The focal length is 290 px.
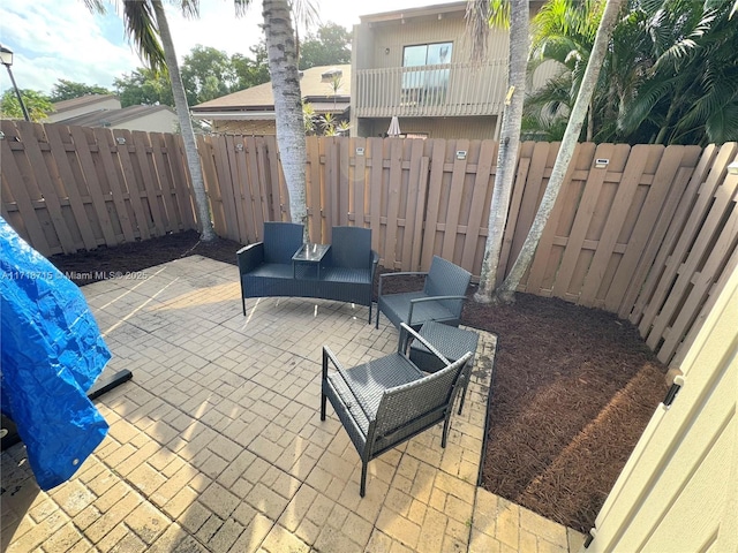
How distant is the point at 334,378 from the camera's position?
7.02 ft

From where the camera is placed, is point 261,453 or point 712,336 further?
point 261,453

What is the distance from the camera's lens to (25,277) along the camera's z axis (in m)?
1.63

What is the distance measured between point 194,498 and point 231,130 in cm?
1484

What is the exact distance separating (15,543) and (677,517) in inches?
121

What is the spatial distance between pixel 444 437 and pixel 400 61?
11.6 metres

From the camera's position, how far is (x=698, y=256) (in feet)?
8.89

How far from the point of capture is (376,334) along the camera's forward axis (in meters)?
3.51

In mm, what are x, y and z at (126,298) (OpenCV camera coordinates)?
(-3428, 318, 4082)

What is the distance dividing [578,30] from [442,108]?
486 centimetres

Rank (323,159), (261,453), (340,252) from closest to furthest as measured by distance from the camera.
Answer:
(261,453)
(340,252)
(323,159)

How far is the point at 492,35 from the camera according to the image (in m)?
8.62

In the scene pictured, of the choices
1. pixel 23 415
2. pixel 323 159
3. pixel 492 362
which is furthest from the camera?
pixel 323 159

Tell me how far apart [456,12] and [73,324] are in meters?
11.2

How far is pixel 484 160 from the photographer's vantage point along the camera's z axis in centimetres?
395

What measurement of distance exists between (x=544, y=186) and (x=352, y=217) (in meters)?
2.92

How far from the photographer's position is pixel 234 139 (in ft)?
18.7

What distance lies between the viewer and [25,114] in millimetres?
8023

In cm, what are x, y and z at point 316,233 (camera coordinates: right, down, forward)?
(-100, -83, 554)

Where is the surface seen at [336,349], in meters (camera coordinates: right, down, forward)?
(-0.36, 0.81, 3.20)

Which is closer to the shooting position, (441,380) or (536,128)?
(441,380)

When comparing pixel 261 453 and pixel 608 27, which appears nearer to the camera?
pixel 261 453

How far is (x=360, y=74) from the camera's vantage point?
381 inches
